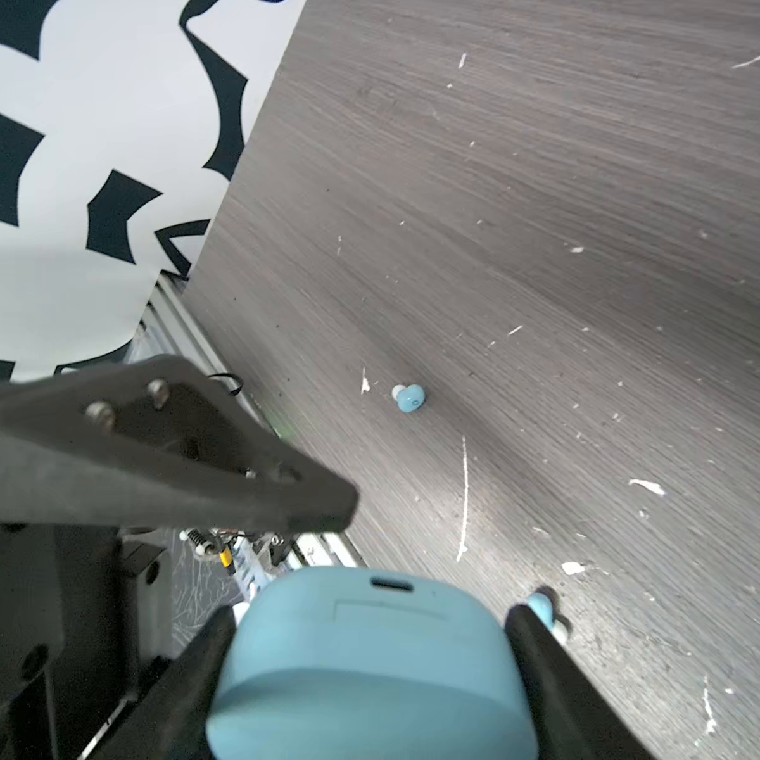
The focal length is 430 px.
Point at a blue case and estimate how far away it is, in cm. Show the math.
Location: (364, 678)
Edge pixels: (224, 663), (515, 663)
Span in pixels = 515 - 224 = 291 px
True span ~ 5.6 cm
Depth = focal length * true span / span in pixels = 430 * 5.6 / 291 = 8.3 cm
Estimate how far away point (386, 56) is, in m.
0.38
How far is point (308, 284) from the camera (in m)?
0.41
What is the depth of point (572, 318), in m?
0.26
